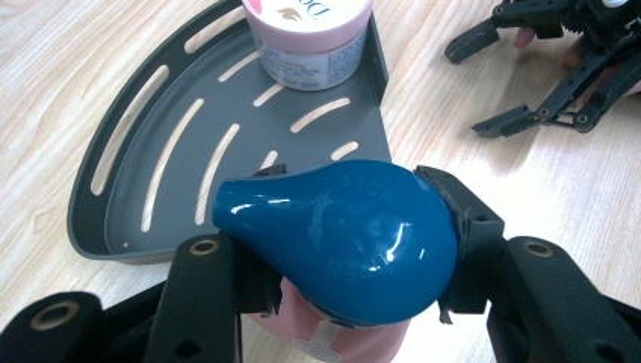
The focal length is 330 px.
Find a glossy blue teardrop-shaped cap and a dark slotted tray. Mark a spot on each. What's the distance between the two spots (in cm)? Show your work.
Glossy blue teardrop-shaped cap: pixel (345, 223), depth ≈ 7.3 cm
Dark slotted tray: pixel (147, 136), depth ≈ 26.6 cm
Difference in the image plane ≈ 15.4 cm
Depth difference = 26.6 − 7.3 = 19.3 cm
Straight-line distance = √(difference in the image plane² + depth difference²) = √(15.4² + 19.3²) = 24.7 cm
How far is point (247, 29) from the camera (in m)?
0.298
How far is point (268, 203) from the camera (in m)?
0.080
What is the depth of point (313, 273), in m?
0.075
